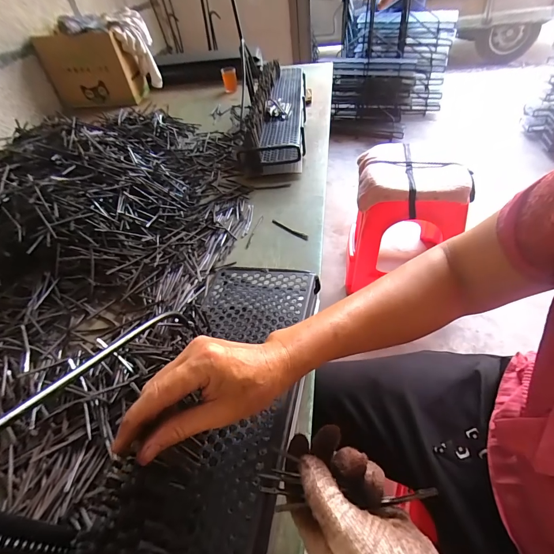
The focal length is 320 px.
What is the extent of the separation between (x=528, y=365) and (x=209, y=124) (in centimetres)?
108.6

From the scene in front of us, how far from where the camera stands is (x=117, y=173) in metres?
0.687

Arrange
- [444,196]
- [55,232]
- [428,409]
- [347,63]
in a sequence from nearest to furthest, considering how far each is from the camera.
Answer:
[428,409], [55,232], [444,196], [347,63]

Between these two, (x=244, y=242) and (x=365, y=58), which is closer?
(x=244, y=242)

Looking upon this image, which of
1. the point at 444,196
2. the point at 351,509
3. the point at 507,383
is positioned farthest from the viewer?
the point at 444,196

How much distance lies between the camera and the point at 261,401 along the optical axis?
261mm

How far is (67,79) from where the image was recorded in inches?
48.93

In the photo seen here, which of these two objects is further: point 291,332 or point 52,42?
point 52,42

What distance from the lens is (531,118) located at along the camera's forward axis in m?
2.092

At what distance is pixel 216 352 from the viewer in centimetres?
24.4

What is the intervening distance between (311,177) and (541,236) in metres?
0.595

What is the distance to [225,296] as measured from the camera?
446 millimetres

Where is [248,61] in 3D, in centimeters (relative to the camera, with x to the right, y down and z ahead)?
(-7.9, -60.3, 87.5)

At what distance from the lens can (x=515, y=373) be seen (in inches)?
14.31

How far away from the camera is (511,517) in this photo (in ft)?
0.992

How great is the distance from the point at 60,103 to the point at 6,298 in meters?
1.107

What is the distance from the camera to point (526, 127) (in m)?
2.137

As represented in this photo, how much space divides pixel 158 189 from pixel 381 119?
2232 millimetres

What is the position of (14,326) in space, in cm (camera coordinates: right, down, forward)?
(-41.1, 7.5, 53.5)

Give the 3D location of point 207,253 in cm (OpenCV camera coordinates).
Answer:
(-13.0, -4.7, 62.1)

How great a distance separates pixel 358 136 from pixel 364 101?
0.325 metres

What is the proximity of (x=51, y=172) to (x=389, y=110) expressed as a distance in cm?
242.5

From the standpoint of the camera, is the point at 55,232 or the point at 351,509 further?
the point at 55,232
